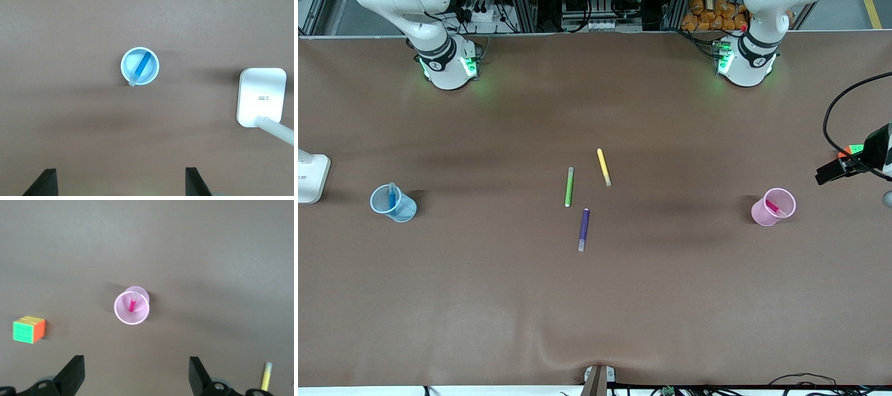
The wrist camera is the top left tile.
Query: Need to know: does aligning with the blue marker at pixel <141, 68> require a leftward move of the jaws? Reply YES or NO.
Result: NO
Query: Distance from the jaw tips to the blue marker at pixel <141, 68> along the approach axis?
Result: 39.3 cm
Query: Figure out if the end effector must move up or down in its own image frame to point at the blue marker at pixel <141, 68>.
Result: up
